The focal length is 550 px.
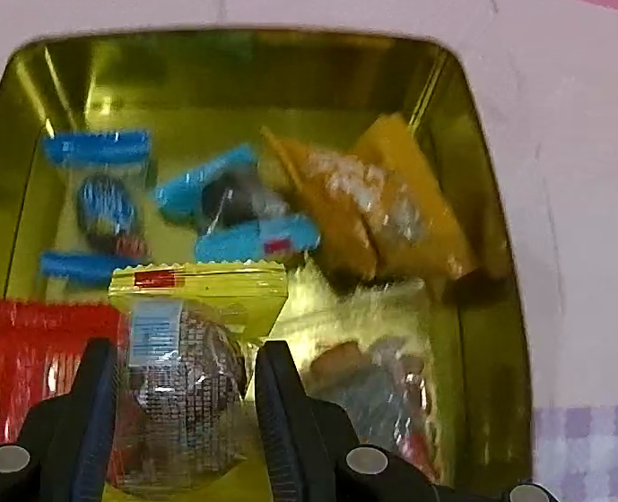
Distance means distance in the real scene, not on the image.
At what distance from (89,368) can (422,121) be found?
0.178 m

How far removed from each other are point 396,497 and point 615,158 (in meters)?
0.242

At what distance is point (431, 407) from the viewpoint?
18.4 centimetres

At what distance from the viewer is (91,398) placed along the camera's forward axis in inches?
3.55

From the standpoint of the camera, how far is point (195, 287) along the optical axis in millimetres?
129

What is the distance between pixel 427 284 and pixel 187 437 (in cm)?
12.7

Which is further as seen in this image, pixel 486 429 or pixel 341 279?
pixel 341 279

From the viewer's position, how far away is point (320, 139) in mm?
230

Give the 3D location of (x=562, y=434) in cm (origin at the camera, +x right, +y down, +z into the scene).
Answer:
(10.4, 7.2, 19.5)

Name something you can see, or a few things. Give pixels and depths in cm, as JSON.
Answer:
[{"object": "gold tin", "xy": [496, 231], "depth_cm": 17.4}, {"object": "yellow snack", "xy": [183, 392], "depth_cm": 11.1}]

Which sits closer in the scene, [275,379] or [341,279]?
[275,379]

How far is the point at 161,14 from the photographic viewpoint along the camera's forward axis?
0.826ft

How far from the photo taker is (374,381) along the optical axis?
0.144 m

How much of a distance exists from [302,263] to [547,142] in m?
0.141

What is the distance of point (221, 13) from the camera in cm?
25.6

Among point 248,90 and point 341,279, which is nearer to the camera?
point 341,279

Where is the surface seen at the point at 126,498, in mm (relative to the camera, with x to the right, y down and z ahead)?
(-40, 59, 114)

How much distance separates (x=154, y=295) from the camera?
127 mm
